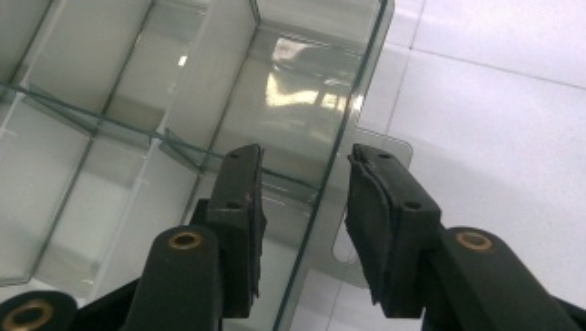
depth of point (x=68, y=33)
About 12.7 centimetres

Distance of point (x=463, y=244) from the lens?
About 7.0 centimetres

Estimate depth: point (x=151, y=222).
About 12.1 centimetres

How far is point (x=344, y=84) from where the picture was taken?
About 15.3 centimetres

